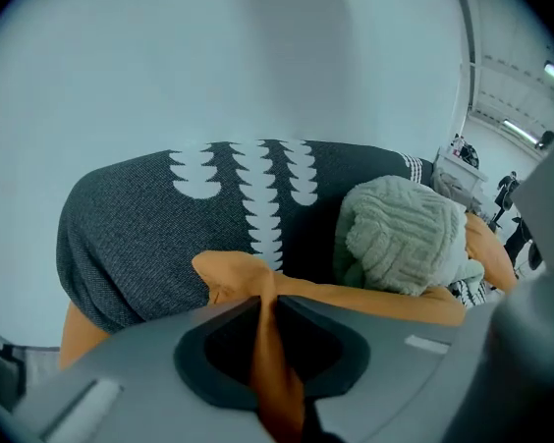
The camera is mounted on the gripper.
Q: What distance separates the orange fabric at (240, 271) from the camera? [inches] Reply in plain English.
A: Measured from the camera, the orange fabric at (240, 271) is 4.7 inches away.
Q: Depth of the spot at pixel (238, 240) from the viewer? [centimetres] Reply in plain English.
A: The camera sees the spot at pixel (238, 240) at a depth of 16.7 centimetres.
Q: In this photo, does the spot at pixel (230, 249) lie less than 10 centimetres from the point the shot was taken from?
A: nope
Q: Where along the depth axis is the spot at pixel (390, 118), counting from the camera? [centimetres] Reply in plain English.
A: The spot at pixel (390, 118) is at a depth of 32.0 centimetres.
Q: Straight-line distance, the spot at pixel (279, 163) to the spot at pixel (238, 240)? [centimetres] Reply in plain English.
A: The direct distance between the spot at pixel (279, 163) and the spot at pixel (238, 240) works out to 10.4 centimetres.
